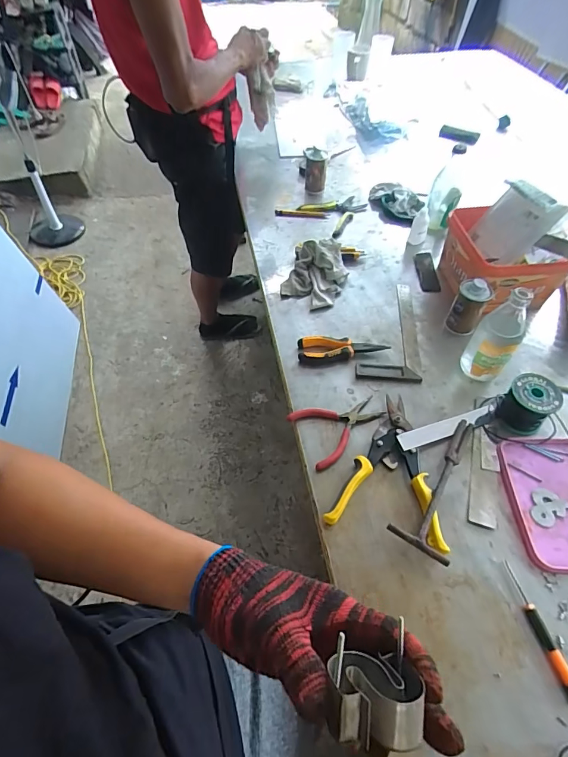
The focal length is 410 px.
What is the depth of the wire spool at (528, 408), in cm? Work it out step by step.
Opposite edges: (548, 378), (506, 430)
Real size parallel to the image plane ≈ 10.2 cm
Apparent size = √((548 - 506)² + (430 - 378)²) = 67 px
Depth = focal length × real size / apparent size = 410 × 10.2 / 67 = 62.4 cm
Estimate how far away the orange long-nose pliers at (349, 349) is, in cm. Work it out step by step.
Opposite edges: (298, 354), (390, 347)
Real size parallel to the image plane ≈ 16.5 cm
Apparent size = √((390 - 298)² + (354 - 347)²) = 92 px
Depth = focal length × real size / apparent size = 410 × 16.5 / 92 = 73.5 cm
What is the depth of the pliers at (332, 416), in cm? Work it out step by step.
Opposite edges: (287, 419), (385, 412)
Real size parallel to the image plane ≈ 15.3 cm
Apparent size = √((385 - 287)² + (419 - 412)²) = 98 px
Depth = focal length × real size / apparent size = 410 × 15.3 / 98 = 64.0 cm
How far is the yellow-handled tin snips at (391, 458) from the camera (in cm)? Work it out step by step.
Opposite edges: (387, 395), (446, 554)
Real size parallel to the image plane ≈ 24.6 cm
Apparent size = √((446 - 387)² + (554 - 395)²) = 170 px
Depth = focal length × real size / apparent size = 410 × 24.6 / 170 = 59.3 cm
